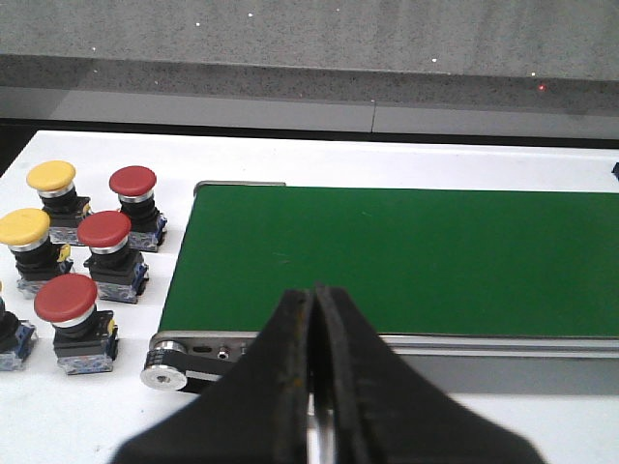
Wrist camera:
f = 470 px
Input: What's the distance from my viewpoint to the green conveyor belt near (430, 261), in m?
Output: The z-distance from the camera to the green conveyor belt near (430, 261) is 0.355 metres.
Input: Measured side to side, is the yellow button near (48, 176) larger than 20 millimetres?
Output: Yes.
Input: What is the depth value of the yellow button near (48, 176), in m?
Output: Seen from the camera, the yellow button near (48, 176) lies at a depth of 0.402 metres.
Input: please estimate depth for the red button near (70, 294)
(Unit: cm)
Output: From where the picture was taken, the red button near (70, 294) is about 31.3 centimetres away.
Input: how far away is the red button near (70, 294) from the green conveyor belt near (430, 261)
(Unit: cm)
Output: The vector from the green conveyor belt near (430, 261) to the red button near (70, 294) has a length of 25.1 centimetres.
